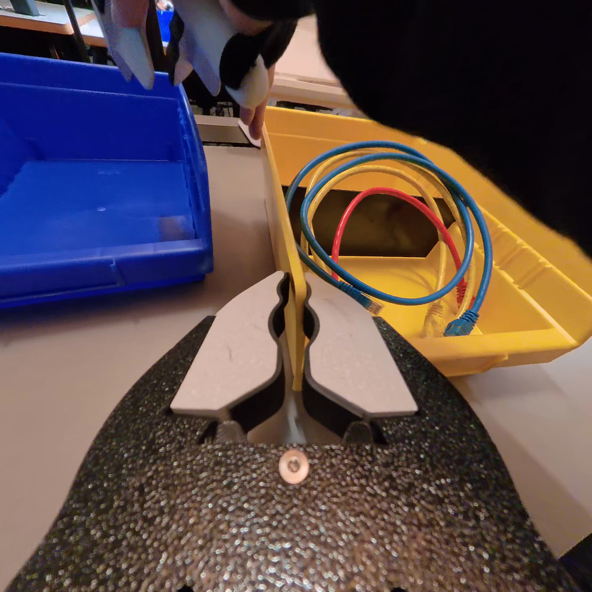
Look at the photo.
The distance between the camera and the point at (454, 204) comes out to 214 mm.
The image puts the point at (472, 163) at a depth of 74 mm.
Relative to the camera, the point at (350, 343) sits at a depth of 83 mm.
